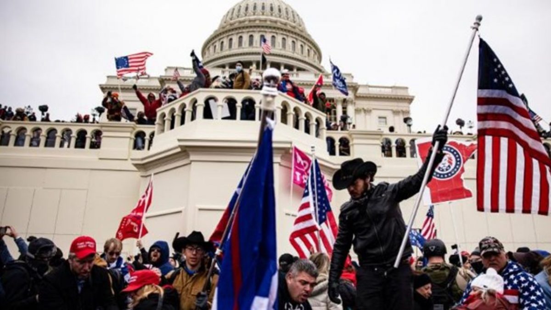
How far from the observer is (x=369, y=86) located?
62.2m

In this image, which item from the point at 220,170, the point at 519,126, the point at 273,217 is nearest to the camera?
the point at 273,217

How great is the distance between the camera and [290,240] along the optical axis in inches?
316

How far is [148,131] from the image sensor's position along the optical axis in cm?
1364

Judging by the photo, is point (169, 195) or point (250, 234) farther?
point (169, 195)

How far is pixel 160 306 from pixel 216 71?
174ft

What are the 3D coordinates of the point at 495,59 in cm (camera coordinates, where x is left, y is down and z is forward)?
(-237, -103, 464)

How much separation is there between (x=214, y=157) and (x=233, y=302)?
28.2ft

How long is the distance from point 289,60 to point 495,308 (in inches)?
2941

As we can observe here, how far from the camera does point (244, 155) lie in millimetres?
11047

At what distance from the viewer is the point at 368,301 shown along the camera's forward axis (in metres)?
3.94

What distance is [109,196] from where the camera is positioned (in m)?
12.7

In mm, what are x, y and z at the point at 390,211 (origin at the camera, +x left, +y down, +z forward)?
(-1107, 539, 4141)

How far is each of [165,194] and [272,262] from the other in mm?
9360

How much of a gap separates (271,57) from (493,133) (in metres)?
71.6

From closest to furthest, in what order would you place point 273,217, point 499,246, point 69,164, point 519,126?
point 273,217, point 499,246, point 519,126, point 69,164

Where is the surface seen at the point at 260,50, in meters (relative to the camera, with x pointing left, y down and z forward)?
(2.61, -17.75, 72.94)

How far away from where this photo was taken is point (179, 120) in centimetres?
1225

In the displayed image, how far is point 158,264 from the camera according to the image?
6.09m

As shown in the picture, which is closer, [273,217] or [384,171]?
[273,217]

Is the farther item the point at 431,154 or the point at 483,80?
the point at 483,80

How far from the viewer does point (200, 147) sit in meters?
10.9

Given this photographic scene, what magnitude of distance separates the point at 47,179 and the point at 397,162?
10.8 m
